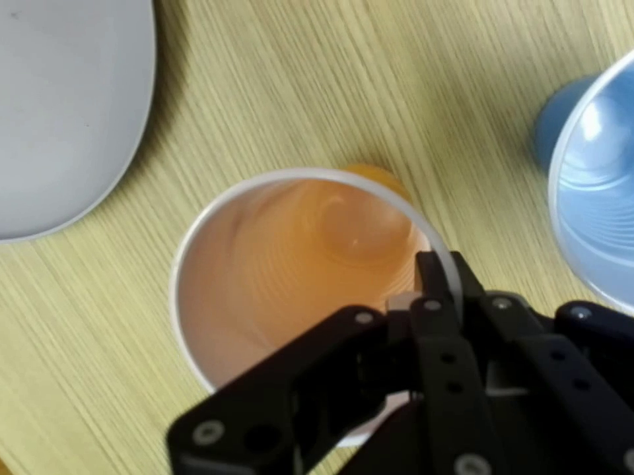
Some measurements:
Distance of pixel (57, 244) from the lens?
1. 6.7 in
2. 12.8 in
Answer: 2
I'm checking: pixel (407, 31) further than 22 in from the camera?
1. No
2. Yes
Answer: 1
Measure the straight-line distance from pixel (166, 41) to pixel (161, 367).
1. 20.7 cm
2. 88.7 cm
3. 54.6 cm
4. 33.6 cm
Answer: 1
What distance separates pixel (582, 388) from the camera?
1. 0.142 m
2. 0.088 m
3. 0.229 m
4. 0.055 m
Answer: 2
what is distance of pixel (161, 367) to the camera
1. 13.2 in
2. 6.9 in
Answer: 1
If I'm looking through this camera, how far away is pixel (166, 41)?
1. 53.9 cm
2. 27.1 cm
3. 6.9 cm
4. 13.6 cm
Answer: 2
